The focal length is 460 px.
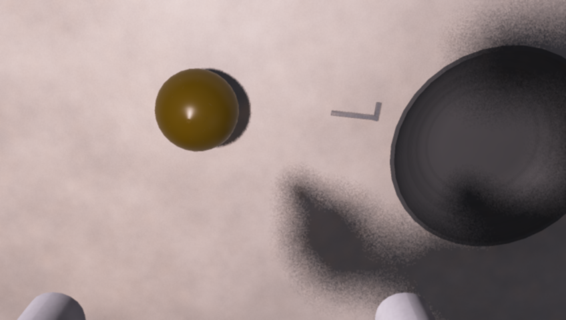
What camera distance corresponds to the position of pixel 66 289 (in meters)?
0.399

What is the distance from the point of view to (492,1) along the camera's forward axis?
31.3 centimetres

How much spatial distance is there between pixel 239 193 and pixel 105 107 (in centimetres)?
12.1

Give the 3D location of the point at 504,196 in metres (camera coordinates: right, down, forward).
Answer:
(0.172, 0.028, 0.354)

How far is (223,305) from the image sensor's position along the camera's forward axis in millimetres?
402

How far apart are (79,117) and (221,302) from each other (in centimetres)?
19.6

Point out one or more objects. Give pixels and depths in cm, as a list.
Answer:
- ball [196, 110]: 28.6 cm
- bowl [485, 147]: 34.5 cm
- hex key [360, 115]: 33.8 cm

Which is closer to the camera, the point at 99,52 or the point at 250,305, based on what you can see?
the point at 99,52

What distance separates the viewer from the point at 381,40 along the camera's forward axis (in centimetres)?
32.3

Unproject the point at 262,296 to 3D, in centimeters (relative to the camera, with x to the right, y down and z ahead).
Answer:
(-1.8, 11.9, 39.8)

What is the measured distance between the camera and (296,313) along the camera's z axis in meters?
0.404

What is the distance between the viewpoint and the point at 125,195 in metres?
0.368

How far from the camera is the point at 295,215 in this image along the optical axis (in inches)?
14.61

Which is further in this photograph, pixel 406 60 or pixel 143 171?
pixel 143 171

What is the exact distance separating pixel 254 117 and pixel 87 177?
0.144 metres

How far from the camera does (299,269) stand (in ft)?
1.275

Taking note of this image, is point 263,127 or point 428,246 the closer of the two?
point 263,127

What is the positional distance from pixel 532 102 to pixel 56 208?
0.378 meters
